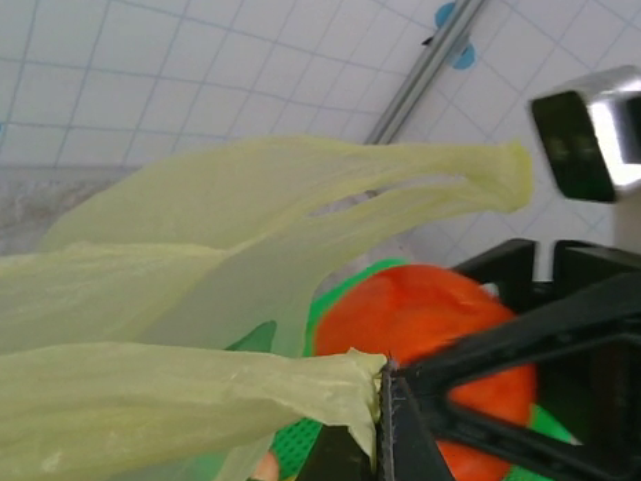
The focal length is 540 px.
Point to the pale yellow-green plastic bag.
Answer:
(133, 392)

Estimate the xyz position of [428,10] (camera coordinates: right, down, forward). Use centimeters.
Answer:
(16.4, -35.2, 79.9)

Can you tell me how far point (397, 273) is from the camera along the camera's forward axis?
0.19 metres

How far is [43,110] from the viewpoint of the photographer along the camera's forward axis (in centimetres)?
58.2

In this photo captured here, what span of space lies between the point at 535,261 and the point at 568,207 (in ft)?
2.02

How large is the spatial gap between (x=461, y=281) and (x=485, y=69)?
2.418ft

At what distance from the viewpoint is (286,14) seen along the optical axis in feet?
2.17

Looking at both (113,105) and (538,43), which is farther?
(538,43)

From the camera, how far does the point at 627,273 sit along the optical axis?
0.16 m

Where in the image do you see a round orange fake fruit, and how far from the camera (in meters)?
[408,330], 0.169 meters

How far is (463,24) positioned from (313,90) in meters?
0.27

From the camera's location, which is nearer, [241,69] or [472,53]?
[241,69]

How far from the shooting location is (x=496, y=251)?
0.22 m

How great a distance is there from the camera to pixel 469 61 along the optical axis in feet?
2.78

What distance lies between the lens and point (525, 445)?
14.7 cm

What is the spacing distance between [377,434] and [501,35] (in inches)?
33.59

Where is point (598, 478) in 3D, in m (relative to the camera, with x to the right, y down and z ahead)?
(0.076, 0.065, 0.144)

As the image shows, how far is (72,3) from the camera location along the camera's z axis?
51.6 cm

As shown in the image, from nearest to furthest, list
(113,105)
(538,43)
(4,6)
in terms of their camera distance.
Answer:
(4,6) → (113,105) → (538,43)
